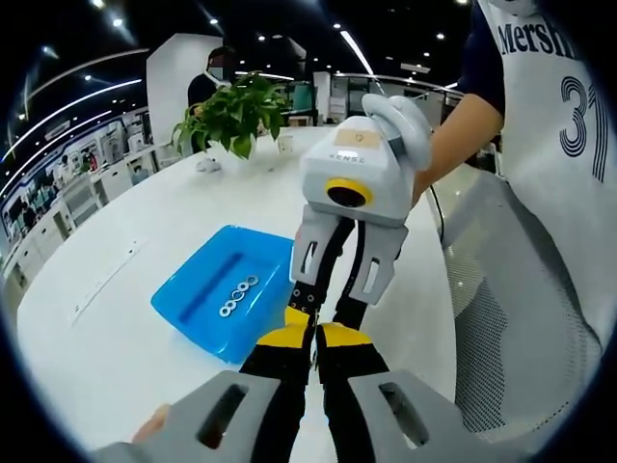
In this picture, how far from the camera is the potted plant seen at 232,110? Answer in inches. 18.2 inches
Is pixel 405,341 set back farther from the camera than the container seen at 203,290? no
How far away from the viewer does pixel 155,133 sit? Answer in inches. 88.8 inches
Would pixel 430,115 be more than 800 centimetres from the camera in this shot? no
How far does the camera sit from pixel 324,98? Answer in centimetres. 564.0 centimetres
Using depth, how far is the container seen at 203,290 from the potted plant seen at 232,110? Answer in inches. 18.7 inches
